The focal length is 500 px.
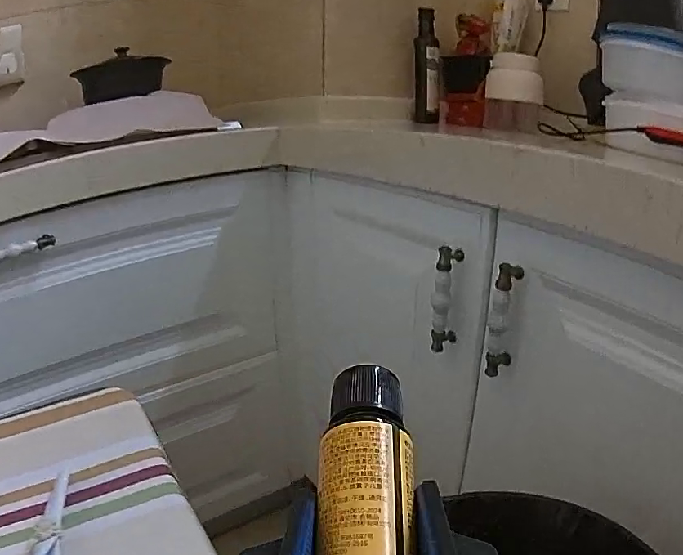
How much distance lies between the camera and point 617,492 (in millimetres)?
389

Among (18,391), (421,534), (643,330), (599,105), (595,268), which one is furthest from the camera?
(599,105)

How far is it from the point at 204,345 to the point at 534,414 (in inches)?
20.56

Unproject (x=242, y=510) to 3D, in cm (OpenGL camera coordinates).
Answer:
(-20.7, -46.1, -91.8)

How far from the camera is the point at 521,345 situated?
47.2 cm

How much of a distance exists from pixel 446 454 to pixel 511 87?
2.103ft

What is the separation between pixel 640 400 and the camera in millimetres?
365

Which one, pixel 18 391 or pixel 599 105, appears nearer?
pixel 18 391

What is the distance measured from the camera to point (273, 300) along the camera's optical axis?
833mm

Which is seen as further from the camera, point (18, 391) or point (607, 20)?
point (607, 20)

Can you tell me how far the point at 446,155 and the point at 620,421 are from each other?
0.297 m

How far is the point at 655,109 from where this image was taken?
600mm

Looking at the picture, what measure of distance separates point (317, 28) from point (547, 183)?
617 mm

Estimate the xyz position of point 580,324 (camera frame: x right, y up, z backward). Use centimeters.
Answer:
(21.3, -3.6, -41.1)

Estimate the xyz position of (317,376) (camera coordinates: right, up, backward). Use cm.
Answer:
(-4.1, -16.5, -83.0)

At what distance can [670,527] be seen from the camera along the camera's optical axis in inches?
13.36

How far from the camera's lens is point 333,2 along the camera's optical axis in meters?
0.802

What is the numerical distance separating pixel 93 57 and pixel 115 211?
2.129 feet

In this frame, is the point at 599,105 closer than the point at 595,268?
No

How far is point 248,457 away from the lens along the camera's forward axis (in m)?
0.893

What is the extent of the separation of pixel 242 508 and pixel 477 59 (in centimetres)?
99.9

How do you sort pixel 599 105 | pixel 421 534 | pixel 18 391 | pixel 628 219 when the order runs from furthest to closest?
1. pixel 599 105
2. pixel 18 391
3. pixel 628 219
4. pixel 421 534

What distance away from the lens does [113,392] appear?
37.7 centimetres
